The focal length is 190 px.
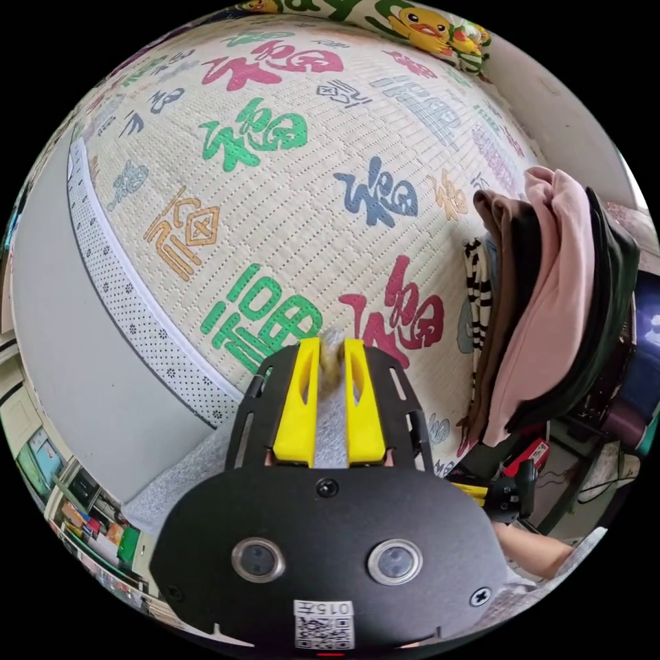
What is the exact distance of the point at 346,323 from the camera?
0.177 meters

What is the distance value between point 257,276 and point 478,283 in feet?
0.815

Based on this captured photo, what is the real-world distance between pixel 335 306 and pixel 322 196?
0.339 ft

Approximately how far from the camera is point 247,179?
12.8 cm

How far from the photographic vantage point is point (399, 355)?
19.8cm

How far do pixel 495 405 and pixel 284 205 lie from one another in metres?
0.369

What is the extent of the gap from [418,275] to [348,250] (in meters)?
0.080

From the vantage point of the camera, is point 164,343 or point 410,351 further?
point 410,351

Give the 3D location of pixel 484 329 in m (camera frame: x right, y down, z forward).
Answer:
(0.202, -0.010, 0.208)

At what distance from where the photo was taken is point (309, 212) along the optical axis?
0.486 ft

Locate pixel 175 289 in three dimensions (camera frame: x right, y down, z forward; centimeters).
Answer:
(-13.7, -4.2, 13.3)

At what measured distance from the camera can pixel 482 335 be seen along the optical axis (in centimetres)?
21.4

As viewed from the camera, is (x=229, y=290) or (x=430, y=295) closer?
(x=229, y=290)

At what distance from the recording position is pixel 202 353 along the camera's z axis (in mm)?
149

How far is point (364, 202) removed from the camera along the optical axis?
157 mm

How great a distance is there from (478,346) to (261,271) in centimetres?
28.7

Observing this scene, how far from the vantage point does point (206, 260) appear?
0.136 meters

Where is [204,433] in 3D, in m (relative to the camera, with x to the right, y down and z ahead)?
(-0.126, 0.095, 0.152)

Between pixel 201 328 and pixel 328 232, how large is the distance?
0.140 meters

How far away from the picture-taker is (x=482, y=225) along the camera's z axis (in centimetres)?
19.6

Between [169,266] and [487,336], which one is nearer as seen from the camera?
[169,266]
